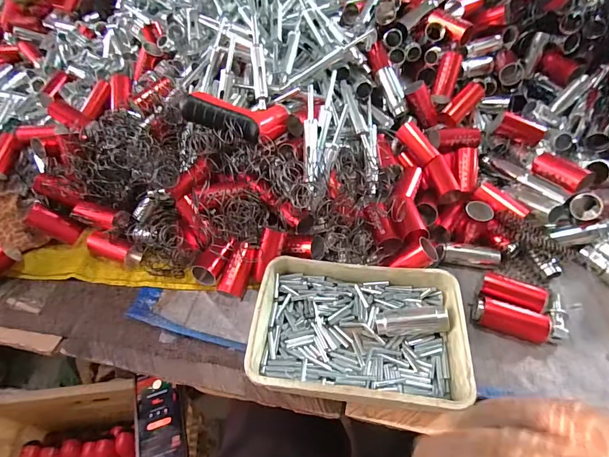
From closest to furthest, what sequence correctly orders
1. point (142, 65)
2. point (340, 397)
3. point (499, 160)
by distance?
1. point (340, 397)
2. point (499, 160)
3. point (142, 65)

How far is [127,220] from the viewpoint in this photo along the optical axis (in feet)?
1.539

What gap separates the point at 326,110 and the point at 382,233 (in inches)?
7.27

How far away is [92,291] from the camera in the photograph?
1.417 ft

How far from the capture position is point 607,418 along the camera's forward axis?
17.5 cm

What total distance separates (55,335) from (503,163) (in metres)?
0.593

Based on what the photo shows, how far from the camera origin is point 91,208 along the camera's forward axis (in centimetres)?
47.9

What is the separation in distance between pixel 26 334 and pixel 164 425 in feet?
0.921

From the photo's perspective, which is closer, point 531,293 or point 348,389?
point 348,389

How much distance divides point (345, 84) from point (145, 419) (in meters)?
0.602

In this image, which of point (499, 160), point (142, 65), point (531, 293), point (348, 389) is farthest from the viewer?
point (142, 65)

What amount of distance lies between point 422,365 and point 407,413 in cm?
4.7

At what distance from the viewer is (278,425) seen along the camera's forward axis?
0.404 metres

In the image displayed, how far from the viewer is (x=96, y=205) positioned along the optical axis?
0.486m

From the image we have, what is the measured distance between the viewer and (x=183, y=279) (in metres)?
0.434

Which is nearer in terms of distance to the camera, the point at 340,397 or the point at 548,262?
the point at 340,397

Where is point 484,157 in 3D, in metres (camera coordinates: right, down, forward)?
(0.259, -0.101, 0.524)

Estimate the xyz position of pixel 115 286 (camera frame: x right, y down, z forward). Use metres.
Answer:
(-0.225, 0.069, 0.435)

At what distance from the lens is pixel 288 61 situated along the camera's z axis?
0.516 m

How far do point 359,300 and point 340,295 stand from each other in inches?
0.87

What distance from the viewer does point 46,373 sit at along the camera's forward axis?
2.983 ft

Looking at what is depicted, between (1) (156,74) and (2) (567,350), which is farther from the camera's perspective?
(1) (156,74)

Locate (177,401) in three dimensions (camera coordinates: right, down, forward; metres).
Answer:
(-0.208, 0.283, 0.600)
